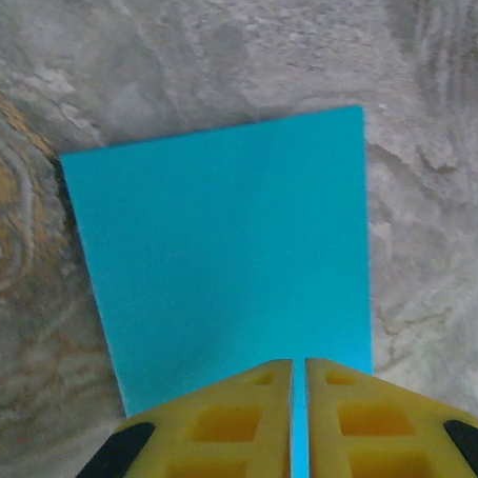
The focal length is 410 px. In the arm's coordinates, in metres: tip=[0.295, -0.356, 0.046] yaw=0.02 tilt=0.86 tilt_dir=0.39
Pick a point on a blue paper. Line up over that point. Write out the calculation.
Blue paper: pixel (224, 240)
Going straight down, the gripper lands at: (227, 346)
Gap right in the image ~ 0.000 m
Gap up in the image ~ 0.029 m
Image right, in the arm's axes = (cos(yaw), sin(yaw)) = (cos(0.02), sin(0.02)) = (1.000, 0.020)
Image up, in the arm's axes = (-sin(yaw), cos(yaw)) = (-0.020, 1.000)
Move = gap right * image right + gap up * image up = 0.000 * (1.000, 0.020) + 0.029 * (-0.020, 1.000) = (-0.001, 0.029) m
Target = tip + move = (0.295, -0.356) + (-0.001, 0.029) = (0.294, -0.327) m
Length of the move = sqrt((-0.001)**2 + 0.029**2) = 0.029 m
Lined up before moving (within 0.02 m)? 0.029 >= 0.02, so no
